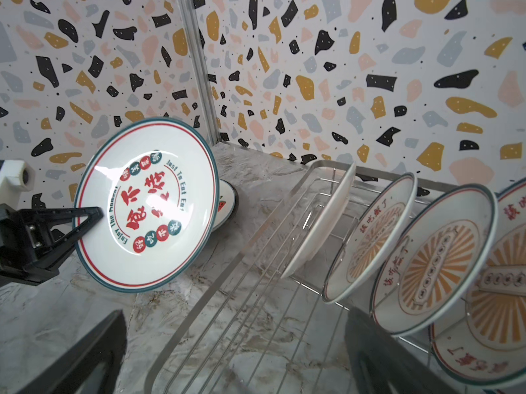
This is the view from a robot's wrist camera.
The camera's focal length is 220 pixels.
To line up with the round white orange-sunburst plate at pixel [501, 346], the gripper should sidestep right.
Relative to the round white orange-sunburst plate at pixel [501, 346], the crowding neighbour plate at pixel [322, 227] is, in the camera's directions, 137mm to the left, 89mm up and 48mm forward.
